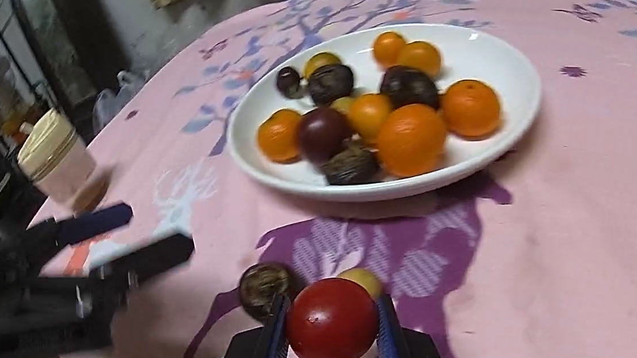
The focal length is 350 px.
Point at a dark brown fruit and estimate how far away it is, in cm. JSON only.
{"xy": [323, 131], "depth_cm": 22.5}
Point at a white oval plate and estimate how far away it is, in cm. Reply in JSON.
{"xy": [472, 55], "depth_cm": 28.7}
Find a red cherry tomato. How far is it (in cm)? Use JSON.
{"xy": [332, 320], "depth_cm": 10.4}
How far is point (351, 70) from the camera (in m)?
0.29
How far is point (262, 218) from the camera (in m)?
0.25
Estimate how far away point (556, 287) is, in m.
0.15
